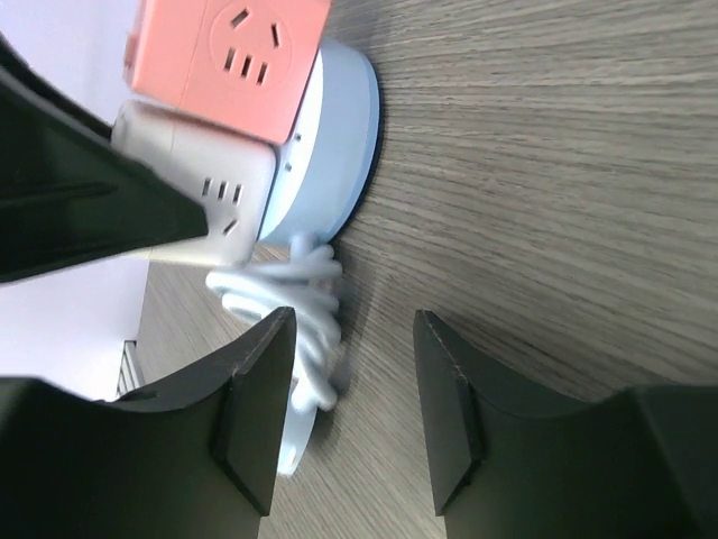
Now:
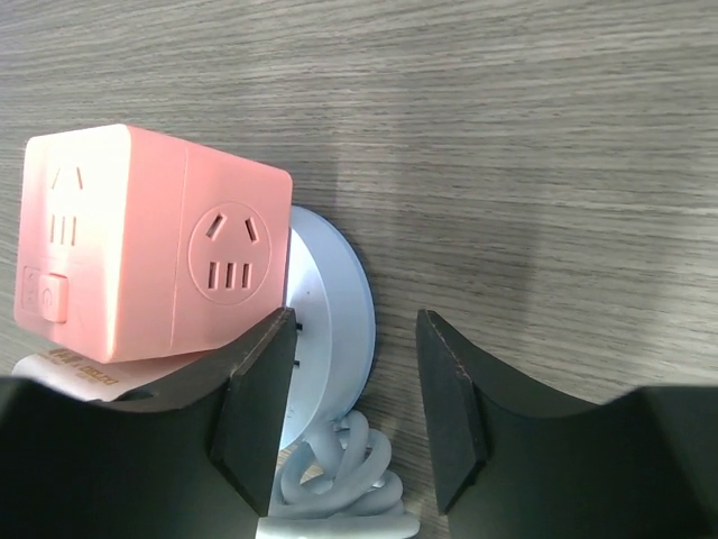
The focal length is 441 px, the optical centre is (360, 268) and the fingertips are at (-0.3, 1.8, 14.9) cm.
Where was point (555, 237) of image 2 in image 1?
[581, 124]
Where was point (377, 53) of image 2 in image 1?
out of view
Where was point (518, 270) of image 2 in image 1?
[534, 164]
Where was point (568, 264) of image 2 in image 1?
[587, 157]
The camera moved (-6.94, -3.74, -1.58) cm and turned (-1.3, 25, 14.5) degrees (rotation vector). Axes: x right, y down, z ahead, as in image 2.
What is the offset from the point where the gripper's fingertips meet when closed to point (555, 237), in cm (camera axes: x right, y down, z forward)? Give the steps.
Match in image 1: (581, 124)
Lens distortion: small
Without the rotation = (581, 124) rotated by (1.3, -25, -14.5) degrees = (336, 103)
Disparity in x = 336 - 555 = -219 px
Pixels from centre = 336 - 360 = -24 px
Depth = (focal length × move right - pixels from centre × move ahead) / disparity = (441 × (-6.94) - (-24) × (-1.58)) / (-219) = (-3060.54 - 37.92) / (-219) = -3098.46 / (-219) = 14.1 cm
Right of the camera = (x - centre x) × depth / focal length = (555 - 360) × 14.1 / 441 = 6.2 cm
Down from the camera = (y - centre y) × depth / focal length = (237 - 268) × 14.1 / 441 = -1.0 cm
From the fingertips = (right, down, depth) - fingertips = (6.2, -1.0, 14.1) - (-0.3, 1.8, 14.9) = (6.5, -2.8, -0.8) cm
Would the fingertips close on that exact spot? no
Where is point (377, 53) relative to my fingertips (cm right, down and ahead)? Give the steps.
Match in image 1: out of view, so can't triangulate
Estimated depth ≈ 16.4 cm
Right of the camera = (x - centre x) × depth / focal length = (377 - 360) × 16.4 / 441 = 0.6 cm
Down from the camera = (y - centre y) × depth / focal length = (53 - 268) × 16.4 / 441 = -8.0 cm
From the fingertips = (right, down, depth) - fingertips = (0.6, -8.0, 16.4) - (-0.3, 1.8, 14.9) = (0.9, -9.8, 1.5) cm
Would the fingertips close on that exact spot? no
